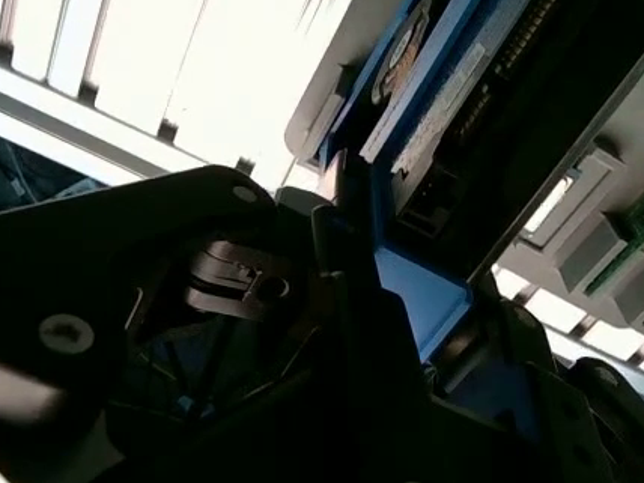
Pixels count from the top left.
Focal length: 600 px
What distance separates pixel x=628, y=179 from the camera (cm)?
26.2 cm
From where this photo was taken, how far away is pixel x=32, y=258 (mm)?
77 mm
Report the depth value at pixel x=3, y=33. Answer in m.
0.273 m
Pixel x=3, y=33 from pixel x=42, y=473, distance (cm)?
26.4 cm
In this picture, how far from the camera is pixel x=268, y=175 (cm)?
29.3 cm
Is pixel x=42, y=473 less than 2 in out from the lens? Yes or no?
No
